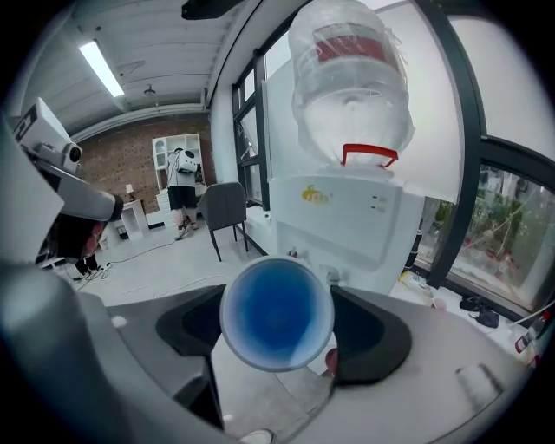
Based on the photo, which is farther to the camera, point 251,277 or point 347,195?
point 347,195

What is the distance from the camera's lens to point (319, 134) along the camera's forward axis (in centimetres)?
22.2

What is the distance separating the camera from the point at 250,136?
175.9 centimetres

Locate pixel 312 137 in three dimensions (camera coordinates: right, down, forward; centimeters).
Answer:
(7.1, -17.3, 23.7)

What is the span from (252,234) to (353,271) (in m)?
1.352

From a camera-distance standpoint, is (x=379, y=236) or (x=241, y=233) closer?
(x=379, y=236)

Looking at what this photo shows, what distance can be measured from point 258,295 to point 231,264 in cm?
136.9

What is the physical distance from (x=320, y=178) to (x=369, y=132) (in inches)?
4.84

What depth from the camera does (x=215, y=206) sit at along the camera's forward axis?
3.433 feet

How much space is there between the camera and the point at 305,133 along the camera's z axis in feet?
0.809

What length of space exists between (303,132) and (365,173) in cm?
15.9

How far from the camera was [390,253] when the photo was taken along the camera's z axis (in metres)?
0.134

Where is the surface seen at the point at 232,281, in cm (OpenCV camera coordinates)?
(-2.9, 3.8, 7.8)

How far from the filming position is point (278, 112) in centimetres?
111.4

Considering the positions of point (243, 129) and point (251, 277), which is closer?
point (251, 277)

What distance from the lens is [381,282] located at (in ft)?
0.502

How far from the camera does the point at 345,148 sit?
0.626ft
